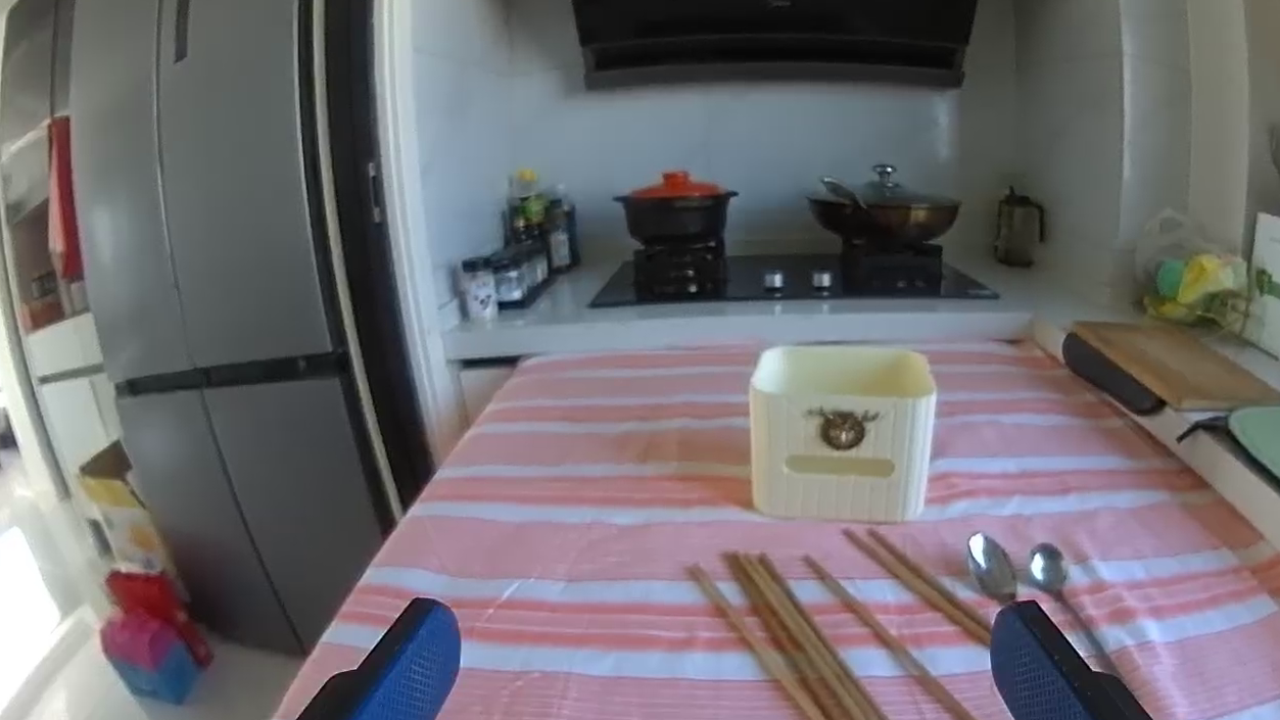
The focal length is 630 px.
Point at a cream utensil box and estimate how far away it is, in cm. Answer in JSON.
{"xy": [839, 415], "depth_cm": 52.2}
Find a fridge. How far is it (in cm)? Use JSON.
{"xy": [215, 303], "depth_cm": 91.5}
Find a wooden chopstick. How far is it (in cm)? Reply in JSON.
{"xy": [907, 659], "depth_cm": 40.1}
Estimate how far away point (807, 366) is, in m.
0.632
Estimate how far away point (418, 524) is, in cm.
57.5
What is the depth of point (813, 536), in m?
0.547
